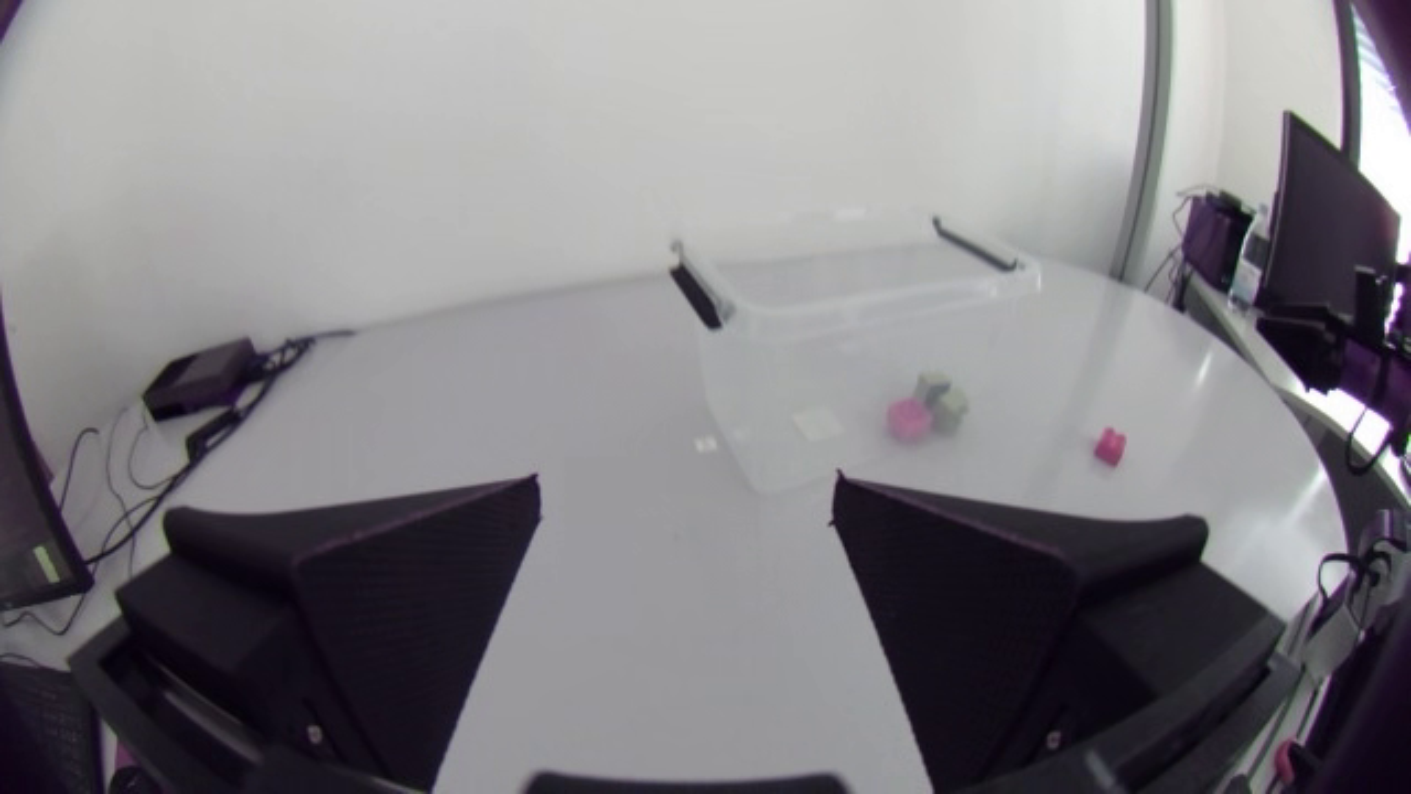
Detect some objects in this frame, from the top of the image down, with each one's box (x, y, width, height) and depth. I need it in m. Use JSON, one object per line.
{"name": "clear plastic storage box", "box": [677, 212, 364, 280], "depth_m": 0.283}
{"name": "gray object", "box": [913, 371, 39, 39], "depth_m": 0.379}
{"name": "gray object", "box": [933, 386, 37, 46], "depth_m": 0.413}
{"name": "pink object", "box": [886, 397, 47, 44], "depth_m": 0.399}

